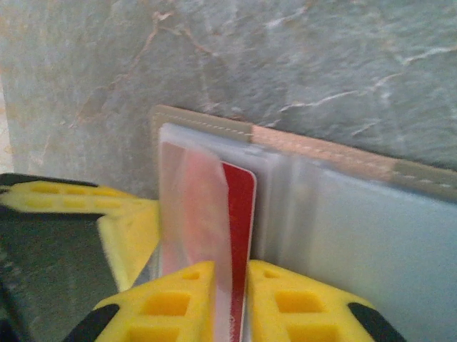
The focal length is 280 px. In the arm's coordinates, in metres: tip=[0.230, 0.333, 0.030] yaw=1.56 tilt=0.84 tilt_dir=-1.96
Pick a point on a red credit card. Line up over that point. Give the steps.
Red credit card: pixel (240, 214)
Where the gripper would land: (245, 266)
Gap right in the image ≈ -0.003 m
Gap up in the image ≈ 0.018 m
Image right, in the arm's axes = (cos(yaw), sin(yaw)) = (cos(1.56), sin(1.56)) = (0.011, 1.000)
Image up, in the arm's axes = (-sin(yaw), cos(yaw)) = (-1.000, 0.011)
Move = gap right * image right + gap up * image up = -0.003 * (0.011, 1.000) + 0.018 * (-1.000, 0.011) = (-0.018, -0.003) m
New position = tip + move = (0.230, 0.333) + (-0.018, -0.003) = (0.212, 0.330) m
Distance to move = sqrt((-0.018)^2 + (-0.003)^2) = 0.018 m
Lined up before the move (within 0.02 m)? 0.018 < 0.02, so yes
